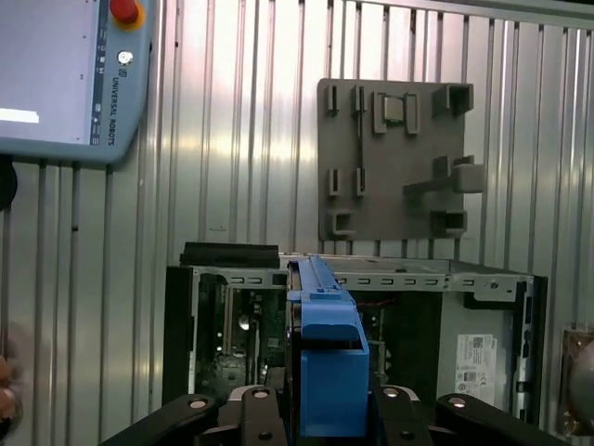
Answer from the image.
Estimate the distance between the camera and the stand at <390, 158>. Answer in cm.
50.7 cm
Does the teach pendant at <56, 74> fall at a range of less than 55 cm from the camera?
yes
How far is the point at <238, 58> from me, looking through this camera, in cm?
49.0 cm
